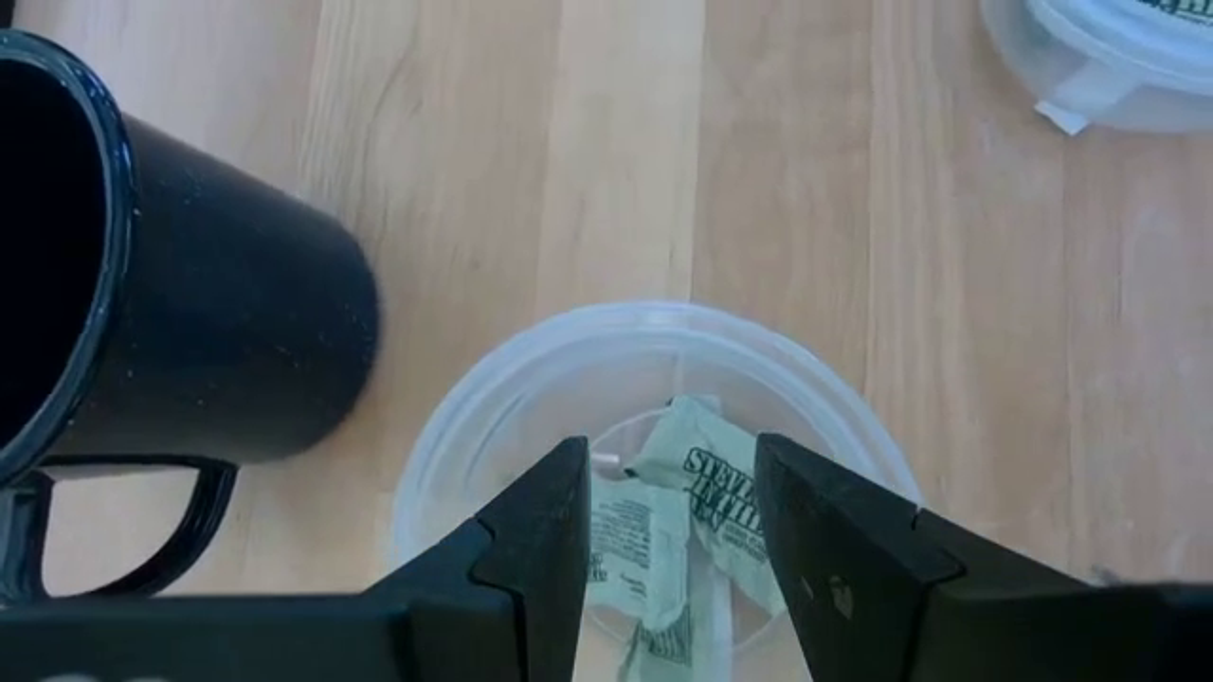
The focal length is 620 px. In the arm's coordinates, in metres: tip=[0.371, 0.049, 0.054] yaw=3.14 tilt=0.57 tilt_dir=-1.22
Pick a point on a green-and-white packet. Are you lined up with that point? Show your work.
Green-and-white packet: pixel (637, 512)
Spot straight below the gripper: (695, 457)
Gap right in the image ≈ -0.015 m
Gap up in the image ≈ -0.014 m
Image right, in the arm's axes = (cos(yaw), sin(yaw)) = (cos(3.14), sin(3.14)) = (-1.000, 0.002)
Image up, in the arm's axes = (-sin(yaw), cos(yaw)) = (-0.002, -1.000)
Move = gap right · image right + gap up · image up = -0.015 · (-1.000, 0.002) + (-0.014) · (-0.002, -1.000) = (0.015, 0.014) m
New position = tip + move = (0.371, 0.049) + (0.015, 0.014) = (0.386, 0.063) m
Length of the move = √(0.015² + 0.014²) = 0.021 m
Lined up (within 0.02 m)? 0.021 ≥ 0.02, so no
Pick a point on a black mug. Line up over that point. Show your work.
Black mug: pixel (192, 302)
Spot straight below the gripper: (695, 457)
Gap right in the image ≈ -0.100 m
Gap up in the image ≈ 0.033 m
Image right, in the arm's axes = (cos(yaw), sin(yaw)) = (cos(3.14), sin(3.14)) = (-1.000, 0.002)
Image up, in the arm's axes = (-sin(yaw), cos(yaw)) = (-0.002, -1.000)
Move = gap right · image right + gap up · image up = -0.100 · (-1.000, 0.002) + 0.033 · (-0.002, -1.000) = (0.100, -0.033) m
New position = tip + move = (0.371, 0.049) + (0.100, -0.033) = (0.471, 0.016) m
Length of the move = √(0.100² + (-0.033)²) = 0.105 m
Lined up before moving (within 0.02 m)? 0.105 ≥ 0.02, so no
